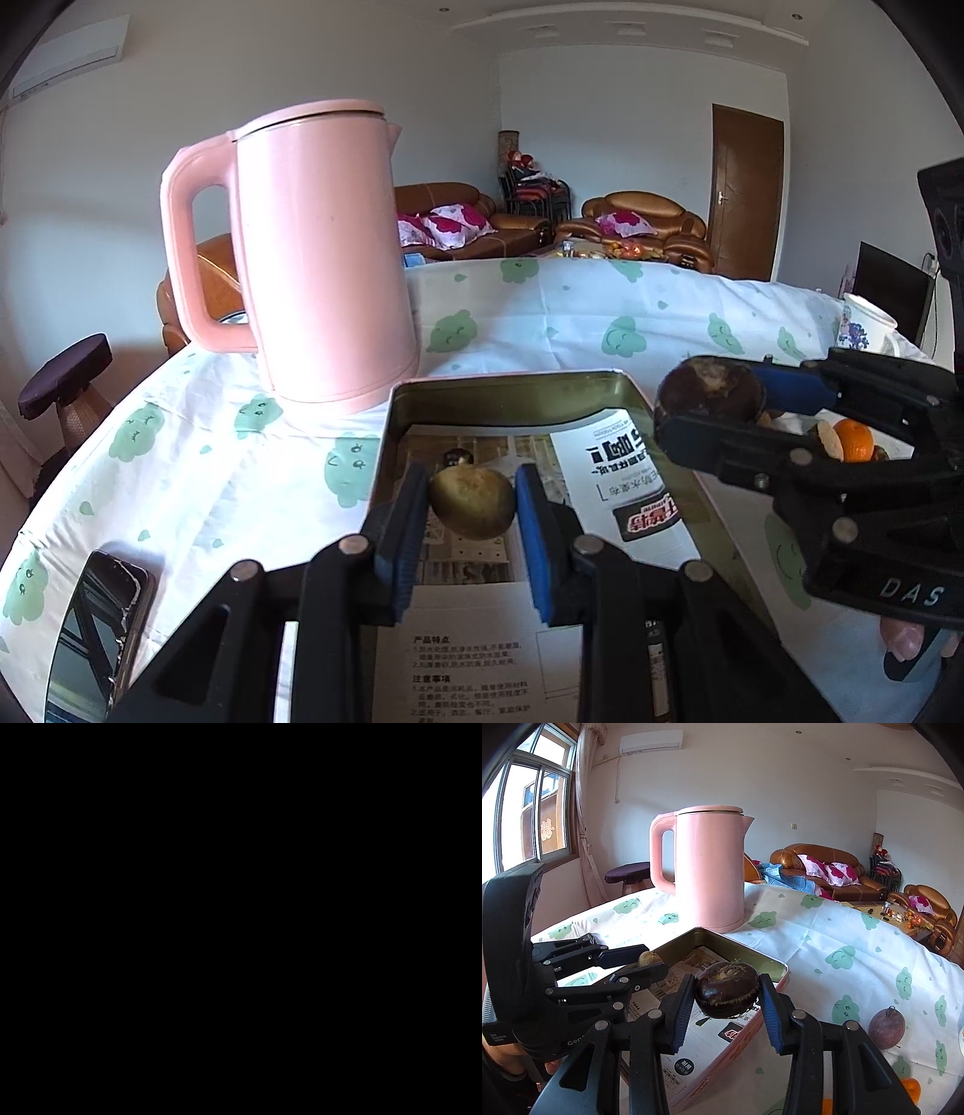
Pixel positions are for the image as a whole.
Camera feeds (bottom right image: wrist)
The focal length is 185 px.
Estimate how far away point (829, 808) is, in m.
2.35
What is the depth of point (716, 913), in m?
0.33
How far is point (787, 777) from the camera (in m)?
1.97
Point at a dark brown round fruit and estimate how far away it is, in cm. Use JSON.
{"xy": [726, 993], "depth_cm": 9.7}
